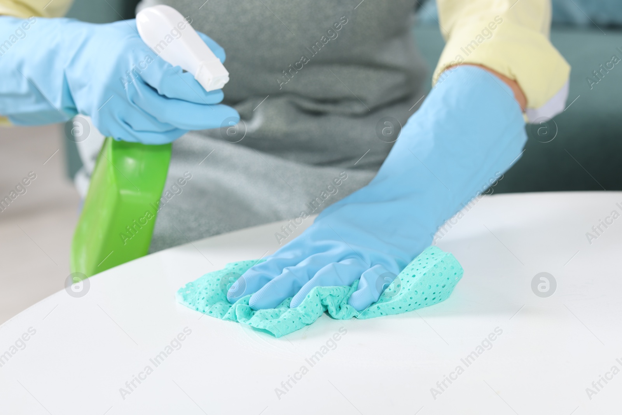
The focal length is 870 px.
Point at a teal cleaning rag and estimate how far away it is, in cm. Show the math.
Position in the image: (318, 301)
Edges: (179, 301), (455, 284)
Size in the image = sqrt((455 - 179)^2 + (301 - 284)^2) = 277 px
Physical size ≈ 18.9 cm
Distance from the camera = focal length * physical size / size in the image = 870 * 18.9 / 277 = 59.4 cm
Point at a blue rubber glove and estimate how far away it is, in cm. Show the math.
Position in the image: (401, 195)
Edges: (252, 307), (513, 96)
Size in the image = sqrt((513 - 252)^2 + (307 - 96)^2) = 336 px
Physical size ≈ 27.3 cm
Distance from the camera = focal length * physical size / size in the image = 870 * 27.3 / 336 = 70.7 cm
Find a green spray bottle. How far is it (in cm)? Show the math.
Position in the image: (137, 163)
Edges: (91, 275), (188, 23)
Size in the image = sqrt((188 - 91)^2 + (275 - 23)^2) = 270 px
Physical size ≈ 21.4 cm
Distance from the camera = focal length * physical size / size in the image = 870 * 21.4 / 270 = 69.0 cm
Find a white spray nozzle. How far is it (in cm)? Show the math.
Position in the image: (180, 45)
Edges: (140, 10), (224, 84)
Size in the image = sqrt((224 - 140)^2 + (84 - 10)^2) = 112 px
Physical size ≈ 8.5 cm
Distance from the camera = focal length * physical size / size in the image = 870 * 8.5 / 112 = 66.0 cm
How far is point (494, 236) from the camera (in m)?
0.715
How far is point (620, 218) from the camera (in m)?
0.750
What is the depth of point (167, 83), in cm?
66.5
